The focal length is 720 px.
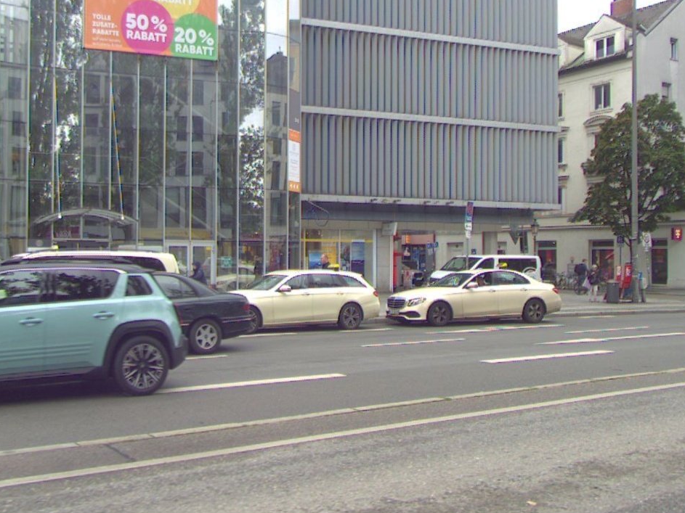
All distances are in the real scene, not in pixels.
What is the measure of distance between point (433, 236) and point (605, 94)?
53.7 feet

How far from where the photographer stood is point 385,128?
35.5 meters

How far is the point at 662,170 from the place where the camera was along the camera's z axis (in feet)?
145

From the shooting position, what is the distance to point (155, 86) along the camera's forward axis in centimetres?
2477

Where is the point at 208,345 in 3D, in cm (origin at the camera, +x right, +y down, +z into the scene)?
(-165, 104, 860)

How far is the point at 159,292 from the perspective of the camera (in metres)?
8.28

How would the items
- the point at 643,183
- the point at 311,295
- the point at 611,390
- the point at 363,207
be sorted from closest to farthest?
1. the point at 611,390
2. the point at 311,295
3. the point at 363,207
4. the point at 643,183

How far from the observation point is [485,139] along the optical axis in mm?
38422

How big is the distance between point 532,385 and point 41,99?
2563 cm

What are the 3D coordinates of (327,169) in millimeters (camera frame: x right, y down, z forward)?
(-776, -3981, 34221)

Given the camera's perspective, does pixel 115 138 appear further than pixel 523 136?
No

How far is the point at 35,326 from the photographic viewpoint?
23.8 ft

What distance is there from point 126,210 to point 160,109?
4696 millimetres

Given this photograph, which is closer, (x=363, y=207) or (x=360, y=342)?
(x=360, y=342)

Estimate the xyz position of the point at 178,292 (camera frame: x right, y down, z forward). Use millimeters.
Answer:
(-1998, 431, 8488)

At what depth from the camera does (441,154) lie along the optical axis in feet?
122

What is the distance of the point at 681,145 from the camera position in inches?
1849

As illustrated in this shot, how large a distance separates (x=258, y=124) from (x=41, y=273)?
1936 centimetres

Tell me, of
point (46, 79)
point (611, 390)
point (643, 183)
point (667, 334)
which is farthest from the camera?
point (643, 183)

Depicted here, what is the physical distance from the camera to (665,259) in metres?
49.3

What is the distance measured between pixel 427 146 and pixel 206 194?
33810 mm

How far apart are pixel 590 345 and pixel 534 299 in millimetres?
7422

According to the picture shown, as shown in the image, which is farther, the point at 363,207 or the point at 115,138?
the point at 363,207
